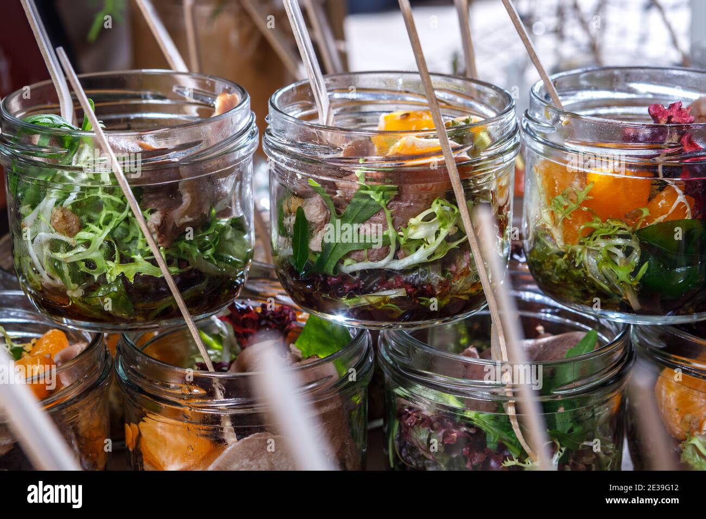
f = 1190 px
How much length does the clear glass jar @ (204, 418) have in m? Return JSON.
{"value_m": 0.090}

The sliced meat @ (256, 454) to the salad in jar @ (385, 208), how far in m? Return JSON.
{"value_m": 0.102}

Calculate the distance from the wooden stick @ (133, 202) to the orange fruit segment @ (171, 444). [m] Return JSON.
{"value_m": 0.097}

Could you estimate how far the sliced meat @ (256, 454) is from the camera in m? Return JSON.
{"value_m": 0.436}

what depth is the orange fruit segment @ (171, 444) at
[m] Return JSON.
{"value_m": 0.447}

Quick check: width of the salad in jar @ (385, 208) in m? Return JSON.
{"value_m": 0.101}

